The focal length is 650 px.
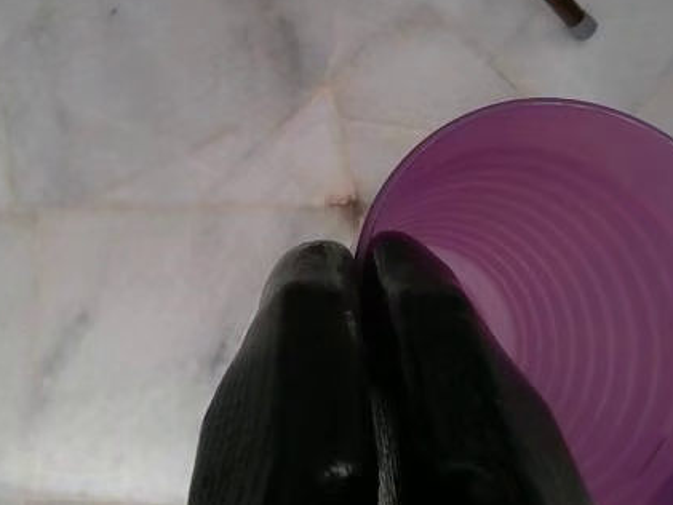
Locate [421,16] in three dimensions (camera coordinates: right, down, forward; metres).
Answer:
(0.096, -0.265, 0.715)

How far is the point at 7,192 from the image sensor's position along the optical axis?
2.344 ft

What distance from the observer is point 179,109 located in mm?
715

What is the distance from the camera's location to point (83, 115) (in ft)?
2.361

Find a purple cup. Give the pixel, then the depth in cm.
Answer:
(595, 331), 14.0 cm

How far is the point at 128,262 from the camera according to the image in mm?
700

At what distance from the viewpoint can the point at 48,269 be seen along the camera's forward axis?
0.703 meters

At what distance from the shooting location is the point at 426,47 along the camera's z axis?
711 millimetres

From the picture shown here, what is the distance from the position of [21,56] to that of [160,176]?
234mm

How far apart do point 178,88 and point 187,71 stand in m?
0.023

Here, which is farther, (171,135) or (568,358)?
(171,135)

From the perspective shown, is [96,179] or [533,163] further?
[96,179]

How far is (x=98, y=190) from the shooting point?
0.709m

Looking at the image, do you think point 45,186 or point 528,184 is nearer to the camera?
point 528,184

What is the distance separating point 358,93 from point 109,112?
28.5 centimetres

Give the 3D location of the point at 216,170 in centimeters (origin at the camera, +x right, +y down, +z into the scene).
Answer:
(-13.2, -9.1, 70.6)

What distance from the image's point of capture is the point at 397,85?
70.8cm

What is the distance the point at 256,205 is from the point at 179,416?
0.239 m
